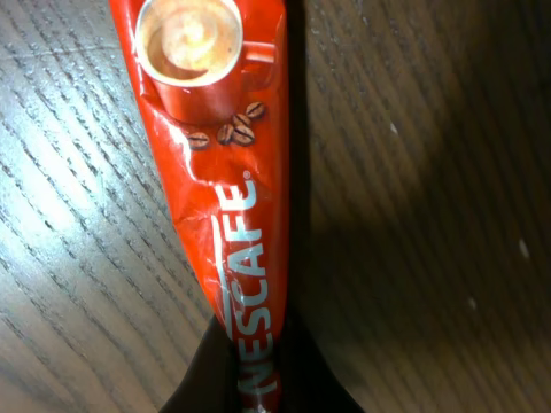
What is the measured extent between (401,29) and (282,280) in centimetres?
5.6

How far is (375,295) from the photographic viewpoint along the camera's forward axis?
0.314 feet

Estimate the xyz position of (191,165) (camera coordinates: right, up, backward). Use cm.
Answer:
(-1.7, 0.8, -7.4)

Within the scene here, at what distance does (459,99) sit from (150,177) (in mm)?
68

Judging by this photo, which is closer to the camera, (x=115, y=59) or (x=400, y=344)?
(x=115, y=59)

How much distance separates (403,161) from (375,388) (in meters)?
0.066

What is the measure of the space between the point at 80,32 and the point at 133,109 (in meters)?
0.018

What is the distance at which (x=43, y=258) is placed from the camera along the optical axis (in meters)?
0.089

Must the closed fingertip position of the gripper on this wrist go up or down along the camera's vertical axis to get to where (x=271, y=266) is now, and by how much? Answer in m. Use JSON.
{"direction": "up", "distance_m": 0.022}

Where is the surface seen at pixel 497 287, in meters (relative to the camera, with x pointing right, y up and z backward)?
(0.055, -0.020, -0.096)

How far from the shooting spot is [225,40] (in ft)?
0.225

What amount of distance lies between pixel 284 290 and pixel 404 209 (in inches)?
1.31

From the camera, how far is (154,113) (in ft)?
0.237

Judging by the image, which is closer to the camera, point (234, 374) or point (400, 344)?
point (234, 374)

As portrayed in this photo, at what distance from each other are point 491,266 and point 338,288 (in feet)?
0.122

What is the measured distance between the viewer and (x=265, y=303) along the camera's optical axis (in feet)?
0.264

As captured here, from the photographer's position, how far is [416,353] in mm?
103

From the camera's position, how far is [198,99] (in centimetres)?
7.0

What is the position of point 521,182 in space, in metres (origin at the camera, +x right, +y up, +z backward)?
(0.054, 0.005, -0.086)

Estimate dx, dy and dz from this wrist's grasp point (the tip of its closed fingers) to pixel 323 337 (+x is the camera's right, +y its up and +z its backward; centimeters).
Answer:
(2.0, 0.0, -0.5)

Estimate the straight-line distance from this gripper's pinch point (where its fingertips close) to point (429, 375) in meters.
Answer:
0.052

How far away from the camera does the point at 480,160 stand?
8.4cm

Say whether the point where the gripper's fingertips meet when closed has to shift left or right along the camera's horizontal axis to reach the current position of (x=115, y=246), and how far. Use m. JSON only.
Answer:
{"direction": "left", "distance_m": 0.032}

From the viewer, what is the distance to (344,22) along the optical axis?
0.073m

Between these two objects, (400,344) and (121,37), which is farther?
(400,344)
